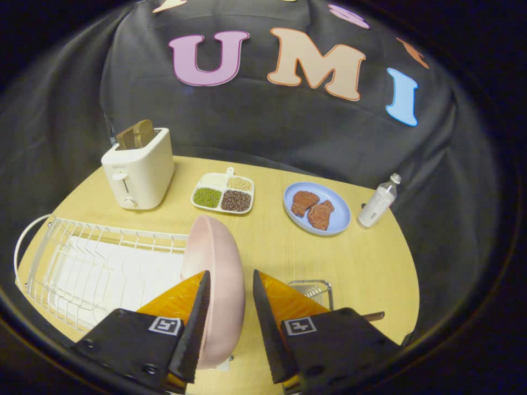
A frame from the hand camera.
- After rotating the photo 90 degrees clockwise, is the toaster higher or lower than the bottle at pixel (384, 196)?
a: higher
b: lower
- a
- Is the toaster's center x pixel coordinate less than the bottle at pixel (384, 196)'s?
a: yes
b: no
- a
